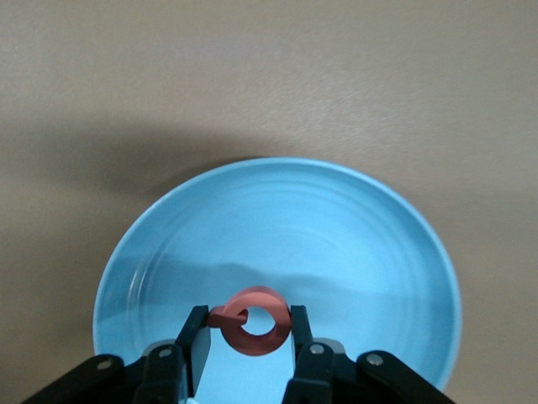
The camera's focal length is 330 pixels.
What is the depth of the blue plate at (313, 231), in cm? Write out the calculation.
Physical size ≈ 17.5 cm
Edges: (113, 252), (456, 280)
Size in pixels = √((456 - 113)² + (280 - 252)²) = 344 px
Depth = focal length · physical size / size in pixels = 330 · 17.5 / 344 = 16.8 cm
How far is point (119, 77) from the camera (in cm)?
16.6
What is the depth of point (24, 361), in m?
0.19
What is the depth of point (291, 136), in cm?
17.6
